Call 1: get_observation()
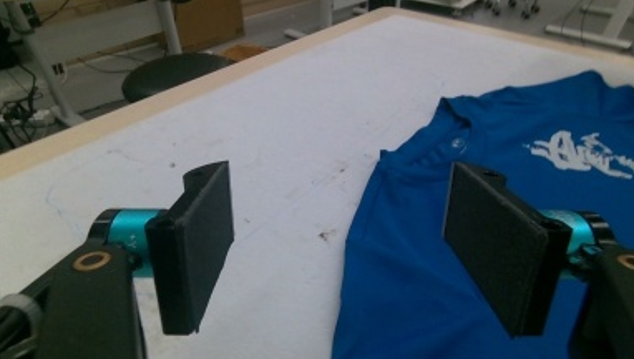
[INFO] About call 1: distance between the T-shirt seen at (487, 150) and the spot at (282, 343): 24.9 cm
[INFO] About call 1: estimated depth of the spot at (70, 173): 30.8 cm
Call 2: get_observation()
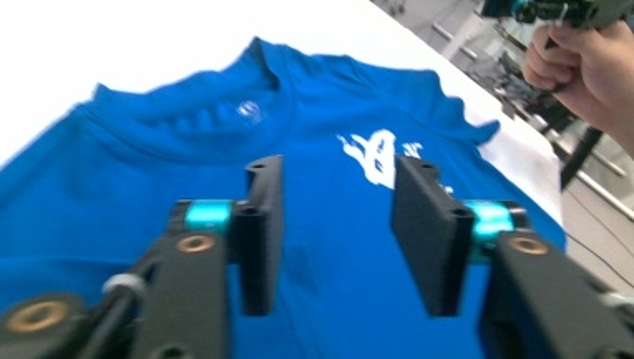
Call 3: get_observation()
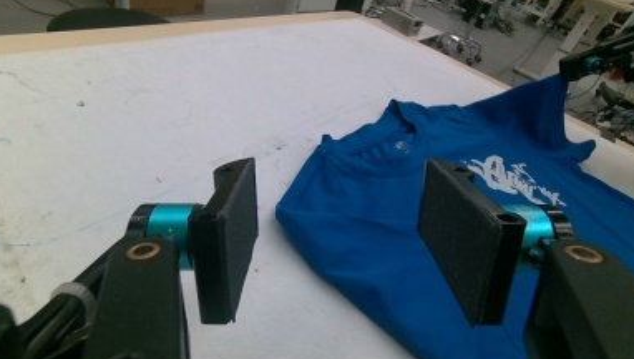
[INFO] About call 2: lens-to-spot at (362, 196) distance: 21.7 cm
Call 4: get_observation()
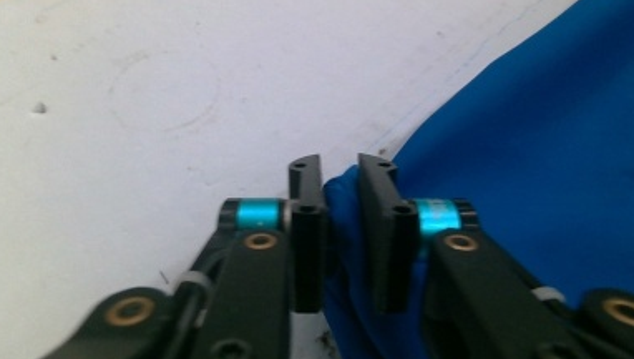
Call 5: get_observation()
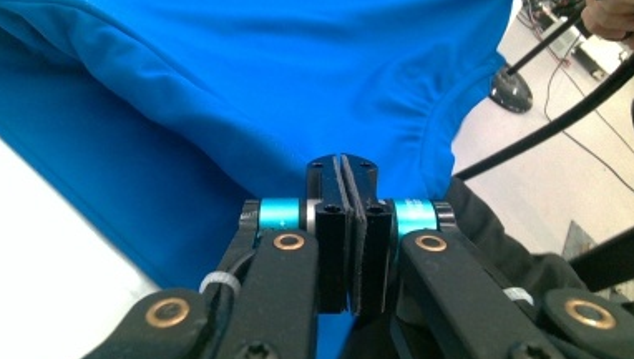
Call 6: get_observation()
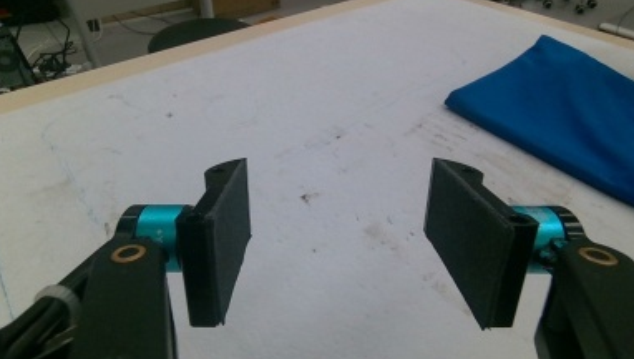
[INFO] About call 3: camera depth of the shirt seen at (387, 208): 25.8 cm
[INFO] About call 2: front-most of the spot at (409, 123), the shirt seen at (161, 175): The shirt seen at (161, 175)
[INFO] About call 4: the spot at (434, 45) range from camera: 18.4 cm
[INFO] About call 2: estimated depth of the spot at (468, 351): 17.8 cm
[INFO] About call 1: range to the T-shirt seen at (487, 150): 33.2 cm
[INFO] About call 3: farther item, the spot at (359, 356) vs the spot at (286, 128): The spot at (286, 128)
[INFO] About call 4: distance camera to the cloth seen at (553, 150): 14.2 cm
